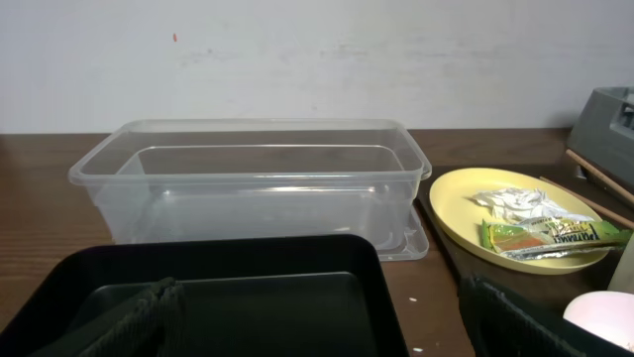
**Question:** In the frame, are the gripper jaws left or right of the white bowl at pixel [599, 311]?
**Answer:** left

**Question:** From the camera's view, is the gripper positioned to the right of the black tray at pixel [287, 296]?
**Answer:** yep

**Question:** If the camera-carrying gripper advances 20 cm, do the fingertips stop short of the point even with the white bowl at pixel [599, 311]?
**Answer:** nope

